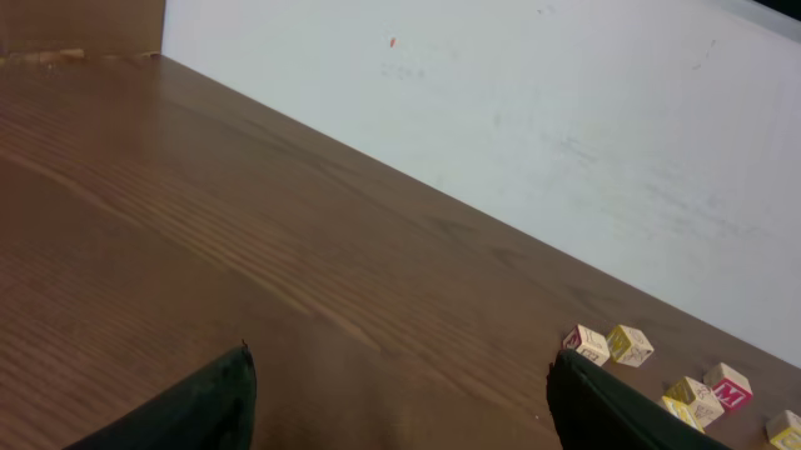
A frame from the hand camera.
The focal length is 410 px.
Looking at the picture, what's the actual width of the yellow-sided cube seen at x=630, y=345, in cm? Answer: I'd estimate 4.1 centimetres.
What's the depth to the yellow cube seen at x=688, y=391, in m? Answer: The yellow cube seen at x=688, y=391 sits about 0.386 metres away.
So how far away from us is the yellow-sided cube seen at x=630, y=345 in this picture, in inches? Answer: Looks like 16.4 inches.
